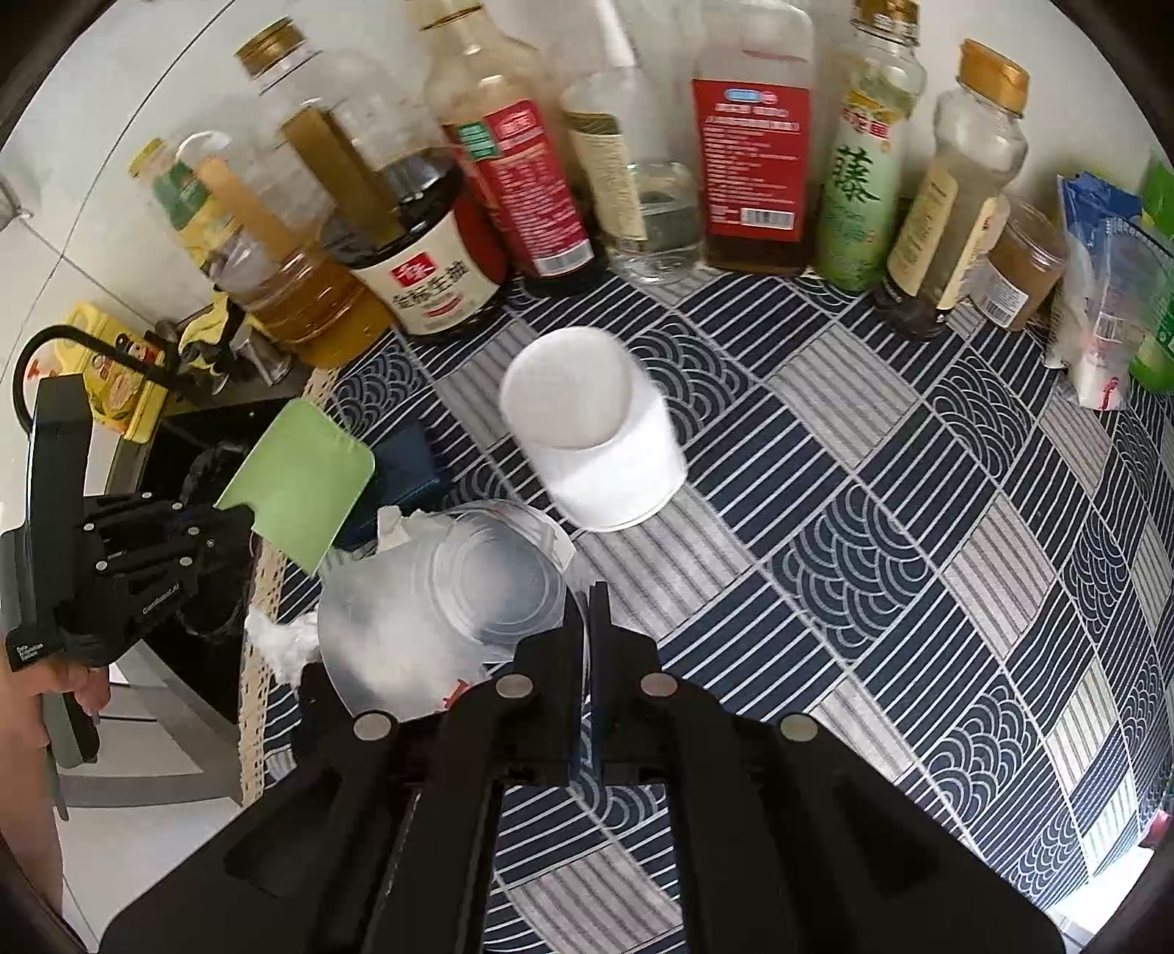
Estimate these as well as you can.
Input: More than 0.1 meters wide: is that true of the white cup near [588, 419]? Return a boolean.
Output: false
Input: Camera-to-white cup near [588, 419] range (metres)?
Output: 0.16 meters
